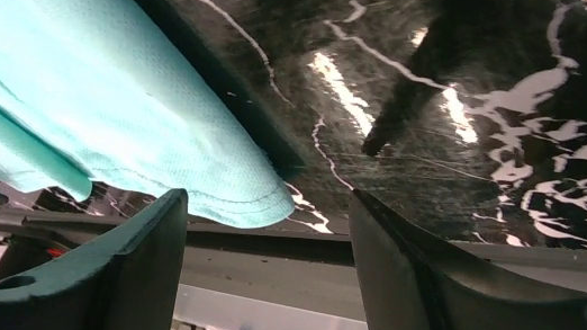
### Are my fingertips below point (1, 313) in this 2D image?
no

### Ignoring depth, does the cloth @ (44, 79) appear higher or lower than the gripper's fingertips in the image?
higher

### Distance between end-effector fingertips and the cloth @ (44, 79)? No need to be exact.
0.09 m

